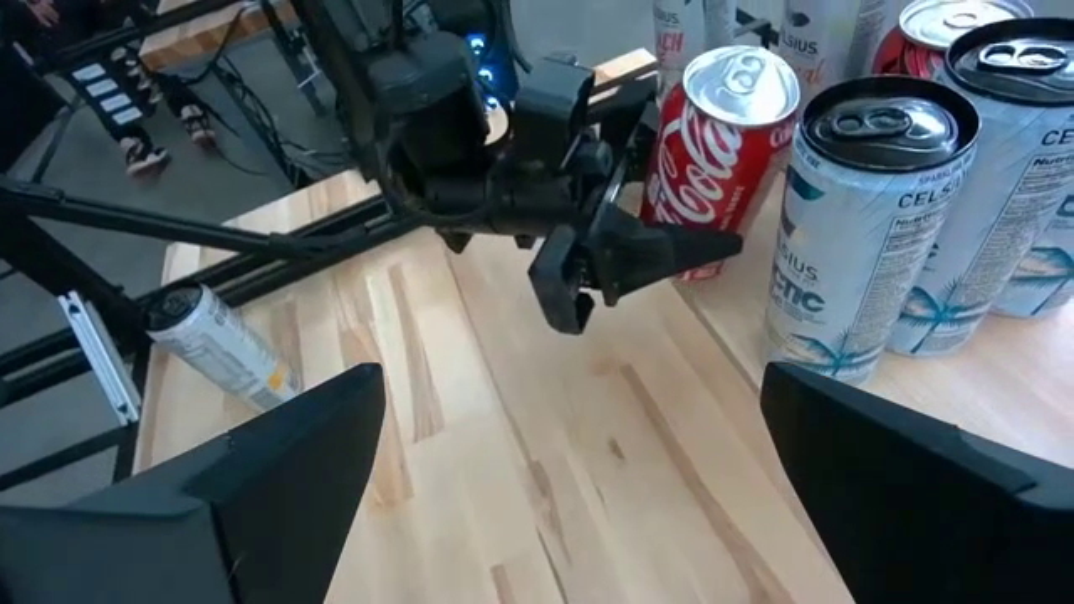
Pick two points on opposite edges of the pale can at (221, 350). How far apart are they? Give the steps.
Actual size: about 5.4 cm
Edges: (202, 373), (245, 324)
Size in the image = sqrt((245 - 202)^2 + (373 - 324)^2) = 65 px
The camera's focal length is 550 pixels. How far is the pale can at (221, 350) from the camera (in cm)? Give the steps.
Depth = focal length * actual size / size in the image = 550 * 5.4 / 65 = 45.7 cm
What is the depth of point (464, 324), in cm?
56.8
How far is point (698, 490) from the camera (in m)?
0.413
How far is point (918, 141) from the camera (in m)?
0.178
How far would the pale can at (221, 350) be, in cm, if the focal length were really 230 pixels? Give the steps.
Depth = focal length * actual size / size in the image = 230 * 5.4 / 65 = 19.1 cm
